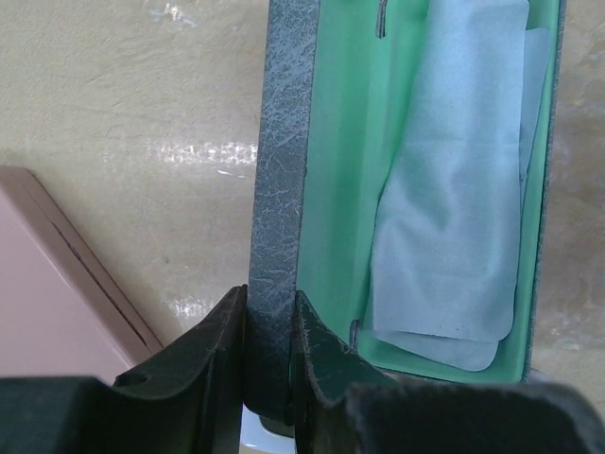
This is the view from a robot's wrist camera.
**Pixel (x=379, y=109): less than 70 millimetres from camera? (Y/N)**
N

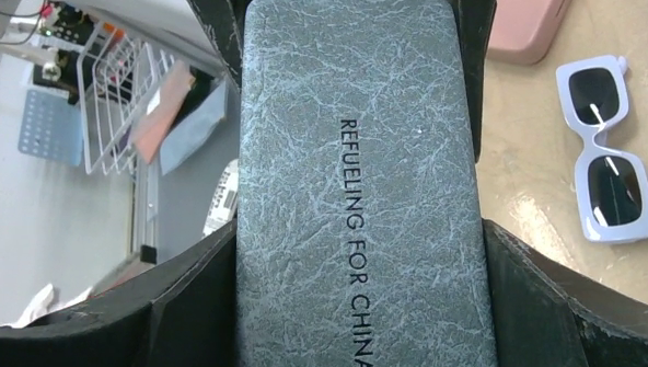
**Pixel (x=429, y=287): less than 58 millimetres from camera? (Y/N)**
N

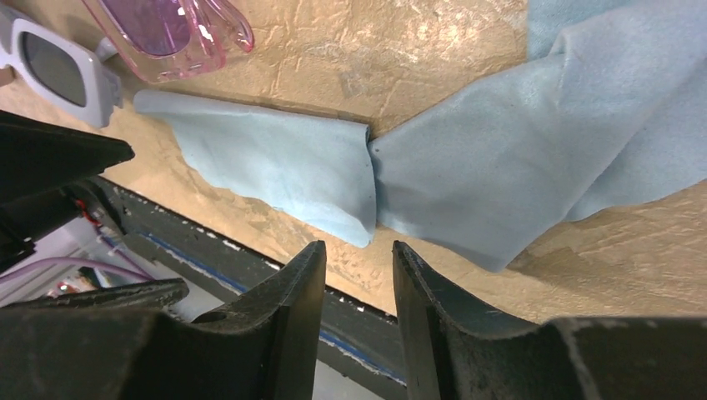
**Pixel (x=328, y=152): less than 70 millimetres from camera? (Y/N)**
N

